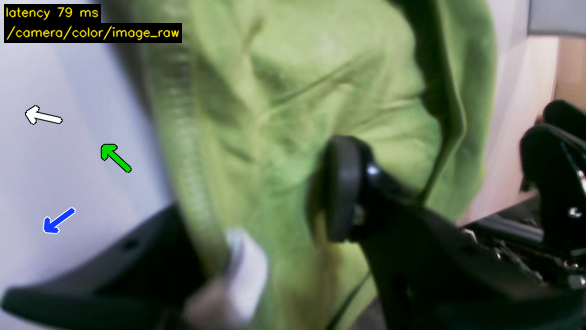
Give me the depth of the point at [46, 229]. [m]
0.073
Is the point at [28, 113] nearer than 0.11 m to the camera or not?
yes
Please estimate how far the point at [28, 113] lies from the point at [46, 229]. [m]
0.034
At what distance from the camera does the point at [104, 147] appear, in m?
0.077
